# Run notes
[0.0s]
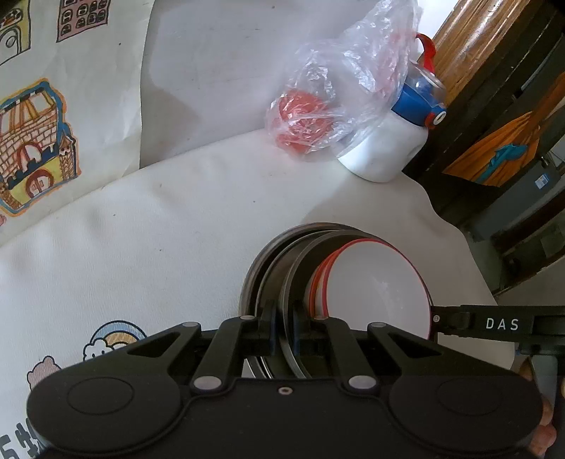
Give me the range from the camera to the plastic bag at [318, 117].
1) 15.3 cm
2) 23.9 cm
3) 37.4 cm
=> 2) 23.9 cm
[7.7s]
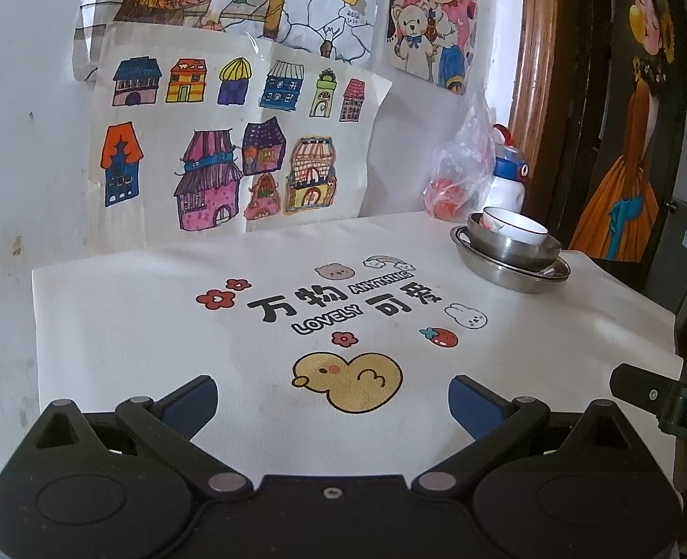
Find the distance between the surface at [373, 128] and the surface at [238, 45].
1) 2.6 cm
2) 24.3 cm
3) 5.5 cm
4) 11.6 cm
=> 2) 24.3 cm
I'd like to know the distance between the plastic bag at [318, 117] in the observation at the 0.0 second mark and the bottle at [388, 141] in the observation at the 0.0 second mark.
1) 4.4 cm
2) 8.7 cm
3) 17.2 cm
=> 2) 8.7 cm
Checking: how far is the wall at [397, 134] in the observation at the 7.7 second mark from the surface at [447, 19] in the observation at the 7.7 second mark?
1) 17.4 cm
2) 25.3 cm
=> 2) 25.3 cm
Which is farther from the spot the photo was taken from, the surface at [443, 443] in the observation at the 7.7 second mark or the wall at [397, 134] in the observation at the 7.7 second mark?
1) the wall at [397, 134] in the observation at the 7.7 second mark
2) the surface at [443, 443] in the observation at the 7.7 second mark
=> 1) the wall at [397, 134] in the observation at the 7.7 second mark
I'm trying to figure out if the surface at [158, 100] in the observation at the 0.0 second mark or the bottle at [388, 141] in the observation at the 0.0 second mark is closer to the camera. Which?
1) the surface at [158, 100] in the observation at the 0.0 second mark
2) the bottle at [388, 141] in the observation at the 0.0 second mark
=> 1) the surface at [158, 100] in the observation at the 0.0 second mark
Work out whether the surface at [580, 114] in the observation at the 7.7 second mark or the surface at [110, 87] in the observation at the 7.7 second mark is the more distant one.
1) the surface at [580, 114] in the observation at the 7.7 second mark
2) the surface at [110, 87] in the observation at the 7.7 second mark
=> 1) the surface at [580, 114] in the observation at the 7.7 second mark
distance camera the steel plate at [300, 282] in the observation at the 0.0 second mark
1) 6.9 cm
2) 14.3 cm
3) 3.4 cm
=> 2) 14.3 cm
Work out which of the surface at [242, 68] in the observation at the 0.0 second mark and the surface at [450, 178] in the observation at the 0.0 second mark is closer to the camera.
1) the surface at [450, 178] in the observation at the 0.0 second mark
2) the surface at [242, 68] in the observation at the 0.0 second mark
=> 2) the surface at [242, 68] in the observation at the 0.0 second mark
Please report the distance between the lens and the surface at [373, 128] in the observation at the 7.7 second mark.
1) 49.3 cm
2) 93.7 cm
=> 1) 49.3 cm
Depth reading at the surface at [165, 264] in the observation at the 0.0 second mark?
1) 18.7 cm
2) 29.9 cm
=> 1) 18.7 cm
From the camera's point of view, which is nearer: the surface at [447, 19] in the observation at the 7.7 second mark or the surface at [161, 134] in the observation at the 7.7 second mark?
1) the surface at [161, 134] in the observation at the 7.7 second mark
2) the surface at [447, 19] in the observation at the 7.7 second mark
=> 1) the surface at [161, 134] in the observation at the 7.7 second mark
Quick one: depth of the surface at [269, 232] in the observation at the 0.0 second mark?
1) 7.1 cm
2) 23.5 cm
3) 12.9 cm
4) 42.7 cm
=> 2) 23.5 cm
